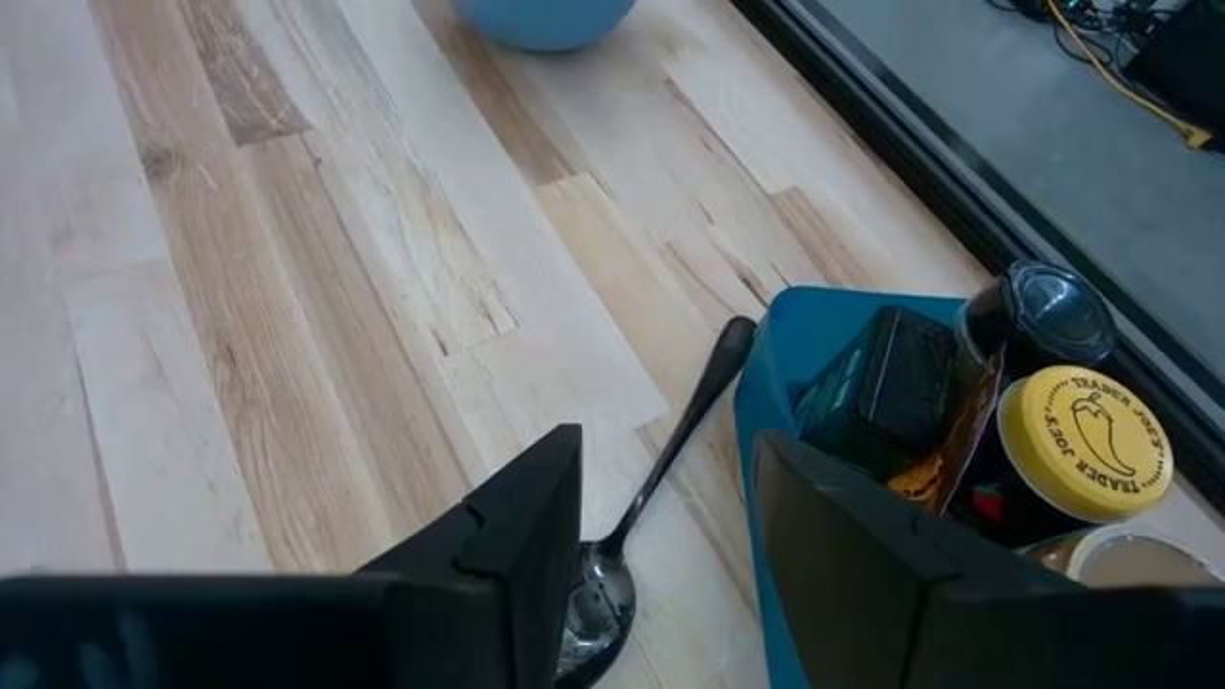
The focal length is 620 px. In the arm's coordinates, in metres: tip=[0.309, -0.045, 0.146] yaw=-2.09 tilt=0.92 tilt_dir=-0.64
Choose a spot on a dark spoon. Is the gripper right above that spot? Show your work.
Dark spoon: pixel (659, 469)
Going straight down, the gripper lands at: (583, 597)
Gap right in the picture ≈ 0.034 m
Gap up in the picture ≈ 0.057 m
Picture right, in the arm's axes = (cos(yaw), sin(yaw)) = (cos(-2.09), sin(-2.09)) = (-0.496, -0.868)
Picture up, in the arm's axes = (-sin(yaw), cos(yaw)) = (0.868, -0.496)
Move = gap right × picture right + gap up × picture up = 0.034 × (-0.496, -0.868) + 0.057 × (0.868, -0.496) = (0.033, -0.058) m
New position = tip + move = (0.309, -0.045) + (0.033, -0.058) = (0.342, -0.103) m
Length of the move = √(0.033² + (-0.058)²) = 0.067 m
Lined up (within 0.02 m)? 0.067 ≥ 0.02, so no
